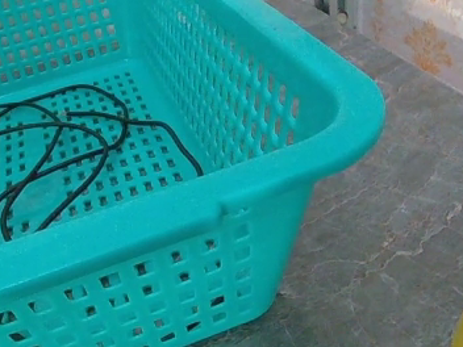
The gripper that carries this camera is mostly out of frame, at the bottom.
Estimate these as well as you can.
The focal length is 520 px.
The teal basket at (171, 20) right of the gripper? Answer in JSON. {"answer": false}
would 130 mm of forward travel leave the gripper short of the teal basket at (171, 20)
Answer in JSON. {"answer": true}
